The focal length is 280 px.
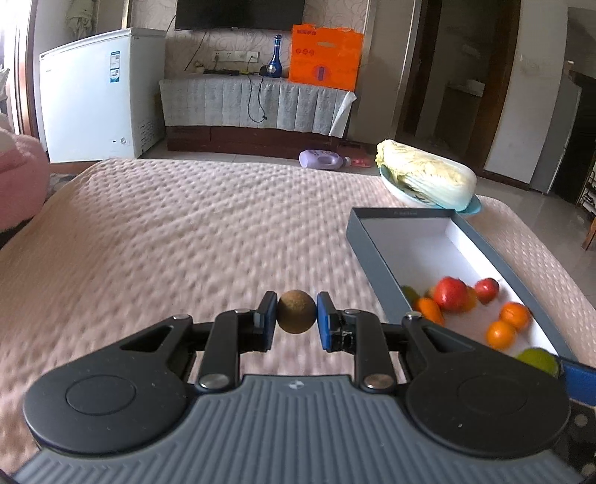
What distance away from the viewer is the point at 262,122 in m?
1.614

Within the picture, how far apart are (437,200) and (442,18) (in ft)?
11.235

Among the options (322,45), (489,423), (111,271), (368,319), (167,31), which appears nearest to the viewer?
(489,423)

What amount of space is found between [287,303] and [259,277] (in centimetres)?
14.2

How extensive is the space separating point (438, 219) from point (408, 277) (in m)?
0.126

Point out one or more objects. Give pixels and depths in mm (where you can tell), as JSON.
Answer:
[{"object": "grey box", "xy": [376, 246]}, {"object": "covered cabinet", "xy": [257, 108], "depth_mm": 1559}, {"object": "white freezer", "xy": [101, 93], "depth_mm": 1205}, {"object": "napa cabbage", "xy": [428, 179], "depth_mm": 427}, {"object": "pink plush toy", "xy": [19, 186]}, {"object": "round brown fruit", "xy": [296, 311], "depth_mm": 136}]

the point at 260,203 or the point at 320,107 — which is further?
the point at 320,107

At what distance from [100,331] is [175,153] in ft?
5.713

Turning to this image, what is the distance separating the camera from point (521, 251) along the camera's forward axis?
1.231 ft

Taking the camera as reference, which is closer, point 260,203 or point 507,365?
point 507,365

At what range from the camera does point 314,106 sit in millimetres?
1558

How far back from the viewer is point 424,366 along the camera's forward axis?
0.064m

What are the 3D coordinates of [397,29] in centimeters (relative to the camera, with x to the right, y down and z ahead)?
(74.1, -151.2, 154.4)

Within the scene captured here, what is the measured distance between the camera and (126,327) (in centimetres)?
19.9

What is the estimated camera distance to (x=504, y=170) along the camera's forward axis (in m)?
2.200

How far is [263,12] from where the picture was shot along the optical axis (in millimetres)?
1455

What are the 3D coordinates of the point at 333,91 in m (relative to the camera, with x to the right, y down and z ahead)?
(0.216, -0.845, 1.486)

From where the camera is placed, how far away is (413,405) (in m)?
0.049
